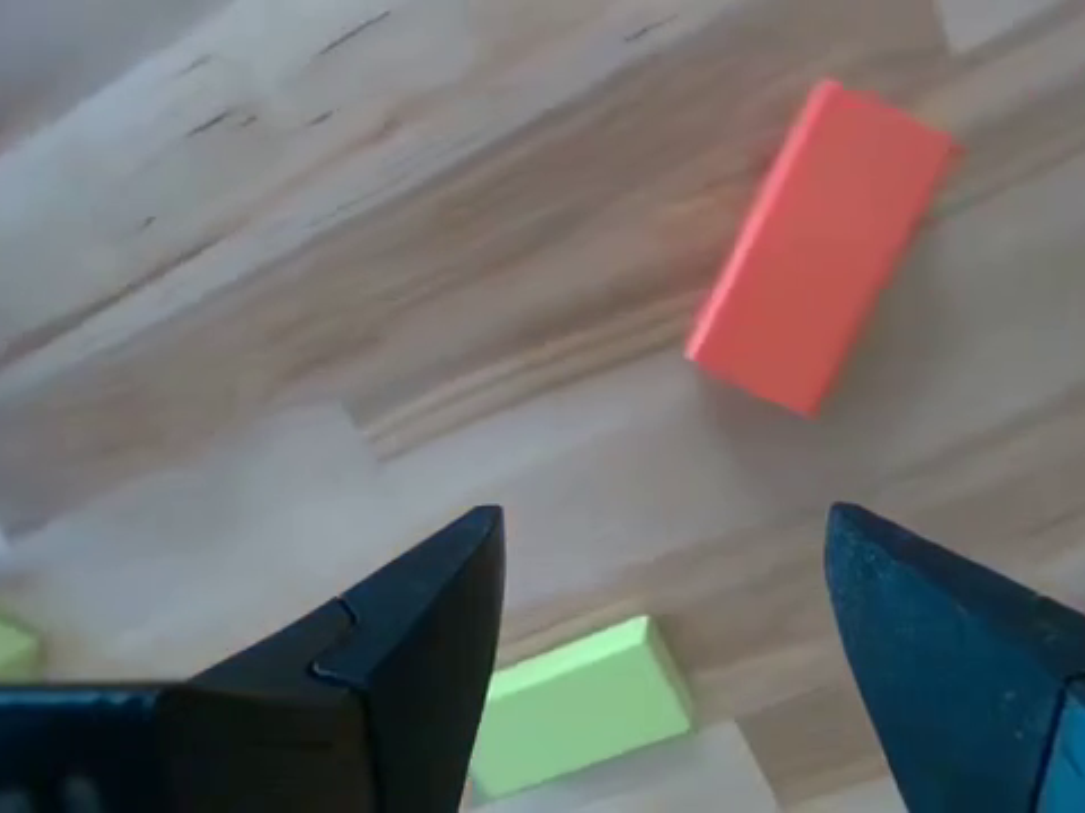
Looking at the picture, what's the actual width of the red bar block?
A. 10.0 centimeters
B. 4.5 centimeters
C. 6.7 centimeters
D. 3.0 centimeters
D.
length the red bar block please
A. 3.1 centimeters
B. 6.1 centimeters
B.
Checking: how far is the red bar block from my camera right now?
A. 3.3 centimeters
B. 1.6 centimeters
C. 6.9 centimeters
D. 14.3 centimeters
D.
